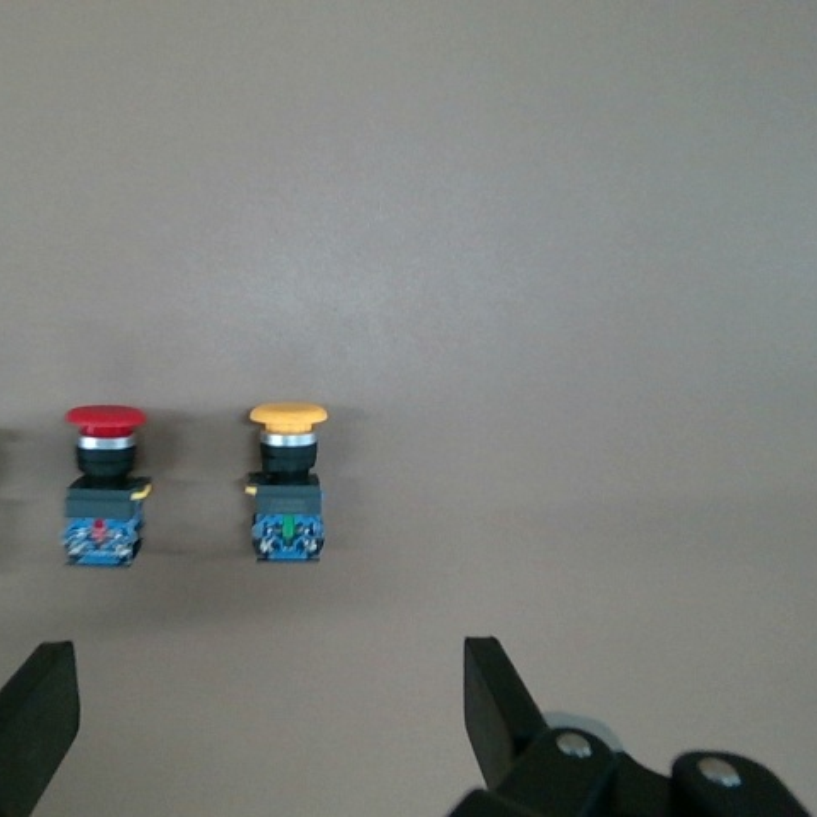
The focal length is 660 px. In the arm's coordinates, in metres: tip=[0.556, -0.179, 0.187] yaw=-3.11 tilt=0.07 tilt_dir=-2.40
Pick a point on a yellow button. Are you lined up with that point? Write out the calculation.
Yellow button: pixel (281, 417)
Spot straight below the gripper: (271, 506)
Error right in the image ≈ 0.006 m
Error up in the image ≈ 0.045 m
Image right, in the arm's axes = (cos(yaw), sin(yaw)) = (cos(-3.11), sin(-3.11)) = (-1.000, -0.032)
Image up, in the arm's axes = (-sin(yaw), cos(yaw)) = (0.032, -1.000)
Move = error right × image right + error up × image up = 0.006 × (-1.000, -0.032) + 0.045 × (0.032, -1.000) = (-0.005, -0.045) m
Target = tip + move = (0.556, -0.179) + (-0.005, -0.045) = (0.551, -0.224) m
Length of the move = √((-0.005)² + (-0.045)²) = 0.045 m
Lined up (within 0.02 m)? 0.045 ≥ 0.02, so no
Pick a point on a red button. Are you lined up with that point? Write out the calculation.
Red button: pixel (99, 421)
Spot straight below the gripper: (271, 506)
Error right in the image ≈ -0.082 m
Error up in the image ≈ 0.045 m
Image right, in the arm's axes = (cos(yaw), sin(yaw)) = (cos(-3.11), sin(-3.11)) = (-1.000, -0.032)
Image up, in the arm's axes = (-sin(yaw), cos(yaw)) = (0.032, -1.000)
Move = error right × image right + error up × image up = -0.082 × (-1.000, -0.032) + 0.045 × (0.032, -1.000) = (0.083, -0.042) m
Target = tip + move = (0.556, -0.179) + (0.083, -0.042) = (0.639, -0.221) m
Length of the move = √(0.083² + (-0.042)²) = 0.093 m
Lined up (within 0.02 m)? 0.093 ≥ 0.02, so no
